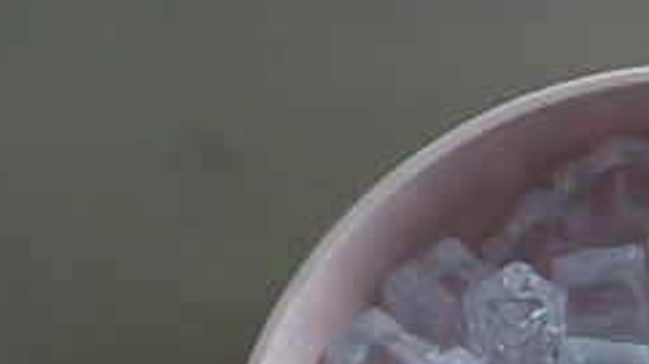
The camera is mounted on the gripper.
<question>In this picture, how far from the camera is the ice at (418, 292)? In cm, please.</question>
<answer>About 30.6 cm.</answer>
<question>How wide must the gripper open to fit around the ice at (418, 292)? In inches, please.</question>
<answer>0.7 in or so.</answer>
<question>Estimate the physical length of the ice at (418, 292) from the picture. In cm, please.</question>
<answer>It's 2.6 cm long.</answer>
